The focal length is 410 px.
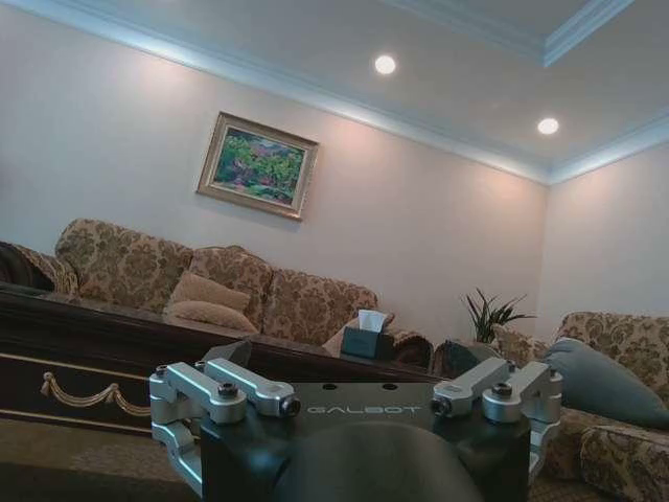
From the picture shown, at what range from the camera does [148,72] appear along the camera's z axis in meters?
3.012

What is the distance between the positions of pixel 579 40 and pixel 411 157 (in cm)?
141.1

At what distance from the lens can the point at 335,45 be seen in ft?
9.522

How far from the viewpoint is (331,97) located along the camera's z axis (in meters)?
3.371

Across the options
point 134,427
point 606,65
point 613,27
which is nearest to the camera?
point 134,427

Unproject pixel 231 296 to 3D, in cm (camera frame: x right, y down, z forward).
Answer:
(-61.3, 26.3, 256.7)

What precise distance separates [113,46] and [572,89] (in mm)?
3318

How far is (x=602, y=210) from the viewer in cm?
322.1

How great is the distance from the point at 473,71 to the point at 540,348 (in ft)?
6.533

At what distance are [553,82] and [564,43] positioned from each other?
33.3 cm

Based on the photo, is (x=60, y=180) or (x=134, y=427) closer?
(x=134, y=427)

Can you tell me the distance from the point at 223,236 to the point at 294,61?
4.821 feet

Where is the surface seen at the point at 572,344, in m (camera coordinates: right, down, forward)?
(0.987, 0.366, 1.650)

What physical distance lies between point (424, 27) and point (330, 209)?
1.401 meters

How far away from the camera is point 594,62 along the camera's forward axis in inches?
101.49

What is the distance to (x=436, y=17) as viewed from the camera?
2501 mm

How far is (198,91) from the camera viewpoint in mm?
3092

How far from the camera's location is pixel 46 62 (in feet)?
9.279

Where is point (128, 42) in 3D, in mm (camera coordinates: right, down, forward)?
(-1488, -1570, 2994)

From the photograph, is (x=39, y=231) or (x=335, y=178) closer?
(x=39, y=231)

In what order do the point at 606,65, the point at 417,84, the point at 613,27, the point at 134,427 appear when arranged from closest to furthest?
the point at 134,427
the point at 613,27
the point at 606,65
the point at 417,84

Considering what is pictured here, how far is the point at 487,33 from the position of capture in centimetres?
257.5

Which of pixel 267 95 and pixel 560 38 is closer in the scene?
pixel 560 38
